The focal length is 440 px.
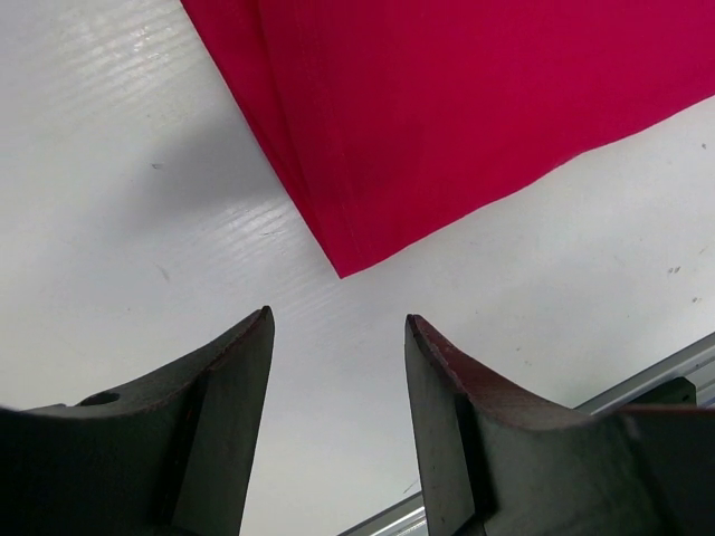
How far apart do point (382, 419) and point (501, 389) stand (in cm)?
22.2

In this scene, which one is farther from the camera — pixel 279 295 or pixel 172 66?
pixel 279 295

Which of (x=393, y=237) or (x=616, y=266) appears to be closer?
(x=393, y=237)

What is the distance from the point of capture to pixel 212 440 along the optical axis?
0.292 ft

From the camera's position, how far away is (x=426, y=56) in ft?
0.621

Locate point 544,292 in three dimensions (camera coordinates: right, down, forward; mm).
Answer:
(119, 13, 275)

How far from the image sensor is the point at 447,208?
0.224m

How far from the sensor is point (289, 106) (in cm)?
18.5

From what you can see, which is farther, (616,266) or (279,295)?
(616,266)

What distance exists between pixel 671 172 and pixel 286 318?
240 millimetres

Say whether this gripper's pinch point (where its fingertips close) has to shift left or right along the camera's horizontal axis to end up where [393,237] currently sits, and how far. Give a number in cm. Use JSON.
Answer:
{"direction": "right", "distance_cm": 2.5}

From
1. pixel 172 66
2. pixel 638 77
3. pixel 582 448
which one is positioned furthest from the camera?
pixel 638 77

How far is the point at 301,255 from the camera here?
0.222 meters

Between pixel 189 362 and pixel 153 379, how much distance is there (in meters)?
0.011

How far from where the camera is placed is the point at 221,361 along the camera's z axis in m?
0.098

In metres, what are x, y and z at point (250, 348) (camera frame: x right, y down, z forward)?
(-0.028, 0.021, 0.118)

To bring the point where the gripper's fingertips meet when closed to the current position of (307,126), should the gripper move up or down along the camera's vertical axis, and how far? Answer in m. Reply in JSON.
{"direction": "up", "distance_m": 0.081}

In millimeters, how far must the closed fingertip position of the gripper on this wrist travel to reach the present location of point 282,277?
84

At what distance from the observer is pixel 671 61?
0.708 ft

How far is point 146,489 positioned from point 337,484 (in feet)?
0.913

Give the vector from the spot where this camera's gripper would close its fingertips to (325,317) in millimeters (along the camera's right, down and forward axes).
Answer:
(-11, 8, 95)

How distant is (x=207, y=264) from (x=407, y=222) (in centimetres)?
10.1

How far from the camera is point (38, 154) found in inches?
6.86

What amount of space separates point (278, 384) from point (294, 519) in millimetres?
133

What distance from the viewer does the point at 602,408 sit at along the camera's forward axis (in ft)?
1.123

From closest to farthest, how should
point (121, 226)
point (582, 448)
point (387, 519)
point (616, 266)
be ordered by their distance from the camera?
point (582, 448) < point (121, 226) < point (616, 266) < point (387, 519)

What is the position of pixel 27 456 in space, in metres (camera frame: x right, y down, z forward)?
(-0.034, 0.019, 0.044)
